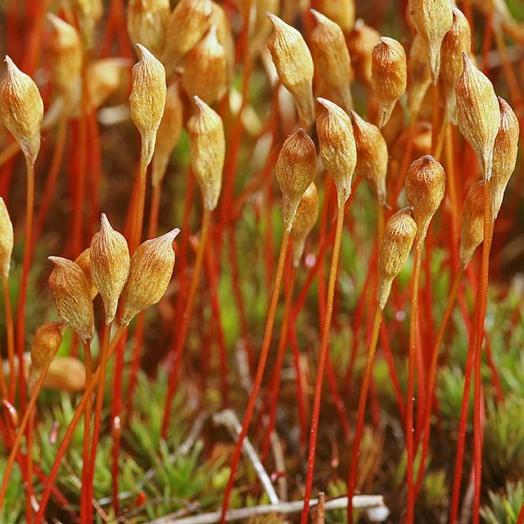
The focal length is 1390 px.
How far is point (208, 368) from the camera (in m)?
0.10
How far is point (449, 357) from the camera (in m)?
0.10
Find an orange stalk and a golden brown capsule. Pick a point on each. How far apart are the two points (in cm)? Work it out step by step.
Orange stalk: pixel (186, 321), depth ≈ 8.9 cm
Golden brown capsule: pixel (477, 113), depth ≈ 7.5 cm
Gap across the image ≈ 2.0 cm
Depth gap = 8.9 - 7.5 = 1.4 cm
Total distance = √(gap across the image² + depth gap²) = √(2.0² + 1.4²) = 2.4 cm
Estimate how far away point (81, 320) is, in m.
0.08
